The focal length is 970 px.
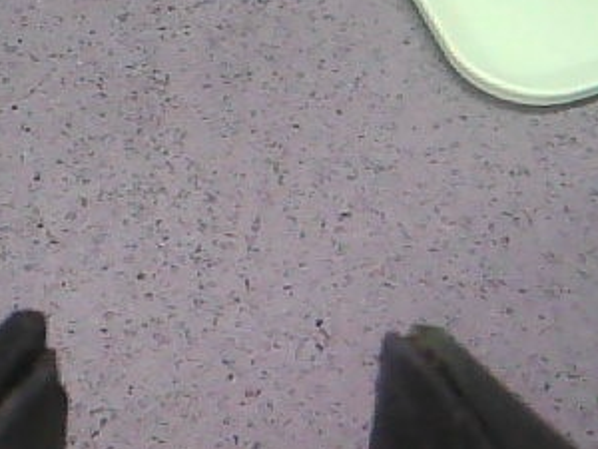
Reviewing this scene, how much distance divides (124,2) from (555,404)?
217 mm

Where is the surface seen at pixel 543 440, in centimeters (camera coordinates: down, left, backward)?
(2.0, -2.2, -9.3)

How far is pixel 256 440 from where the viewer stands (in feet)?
0.974

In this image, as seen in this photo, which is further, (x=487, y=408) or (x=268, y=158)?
(x=268, y=158)

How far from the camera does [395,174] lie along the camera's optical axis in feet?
1.136

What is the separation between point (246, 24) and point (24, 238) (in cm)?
12.1

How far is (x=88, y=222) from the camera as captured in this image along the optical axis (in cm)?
33.1

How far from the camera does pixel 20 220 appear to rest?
330 mm

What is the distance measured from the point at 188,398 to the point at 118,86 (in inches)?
4.88

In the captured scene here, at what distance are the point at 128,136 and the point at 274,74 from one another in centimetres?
6.0

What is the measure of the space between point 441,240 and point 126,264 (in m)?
0.106

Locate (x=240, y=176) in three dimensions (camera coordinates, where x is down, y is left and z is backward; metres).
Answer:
(-0.017, 0.021, -0.343)

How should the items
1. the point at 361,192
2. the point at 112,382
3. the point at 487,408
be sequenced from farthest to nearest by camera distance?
1. the point at 361,192
2. the point at 112,382
3. the point at 487,408

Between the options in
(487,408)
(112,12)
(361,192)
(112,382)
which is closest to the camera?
(487,408)

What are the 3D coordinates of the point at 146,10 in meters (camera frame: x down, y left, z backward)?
(-0.084, 0.060, -0.380)

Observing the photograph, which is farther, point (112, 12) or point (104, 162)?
point (112, 12)

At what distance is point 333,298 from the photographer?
321 mm

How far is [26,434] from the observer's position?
3.90 inches

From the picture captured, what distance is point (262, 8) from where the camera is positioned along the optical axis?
1.255ft

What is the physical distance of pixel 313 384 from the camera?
30.6cm

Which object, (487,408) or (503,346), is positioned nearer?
(487,408)

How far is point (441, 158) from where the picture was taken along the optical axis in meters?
0.350

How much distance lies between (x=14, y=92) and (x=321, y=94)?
4.51 inches
